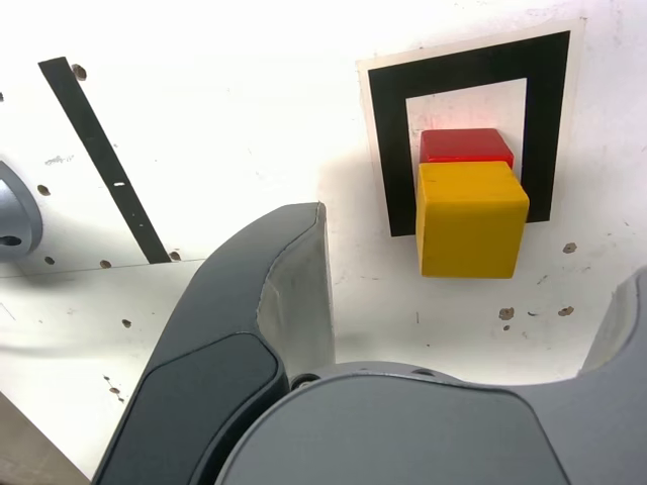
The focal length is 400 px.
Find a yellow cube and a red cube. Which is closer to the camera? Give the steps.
Yellow cube: pixel (472, 202), depth ≈ 15.8 cm
Red cube: pixel (479, 143), depth ≈ 19.9 cm
Comparison: 15.8 < 19.9
Closer: yellow cube
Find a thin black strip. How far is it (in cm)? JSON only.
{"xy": [57, 71], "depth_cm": 23.4}
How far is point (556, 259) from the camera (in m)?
0.26
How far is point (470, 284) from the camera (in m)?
0.28
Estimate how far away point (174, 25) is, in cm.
21.1
